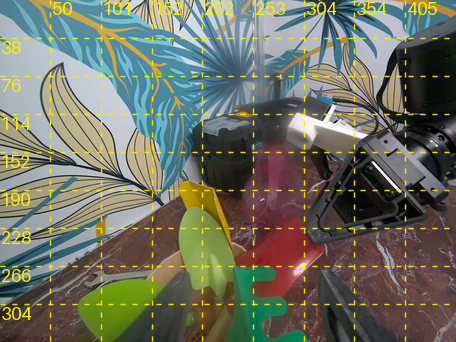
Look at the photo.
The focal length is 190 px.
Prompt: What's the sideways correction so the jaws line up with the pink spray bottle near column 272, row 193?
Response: Right by 4.2 cm

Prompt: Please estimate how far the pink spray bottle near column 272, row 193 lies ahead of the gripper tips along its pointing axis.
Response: ~28.1 cm

